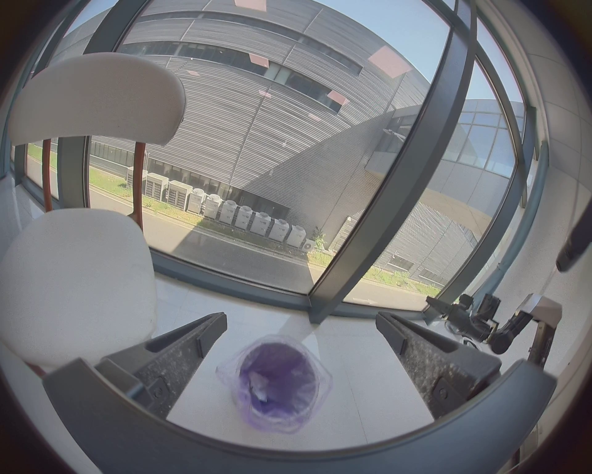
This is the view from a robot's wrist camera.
- What's the z-distance of the spot at (357, 208) from the camera? I need it in m.
- 0.675 metres
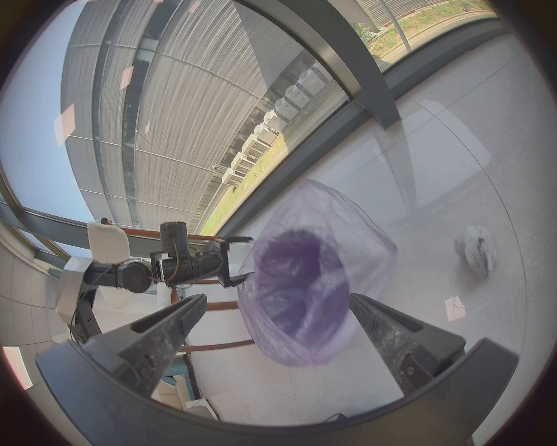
- What's the z-distance of the spot at (209, 94) from the camera? I need it in m.
- 0.350 metres
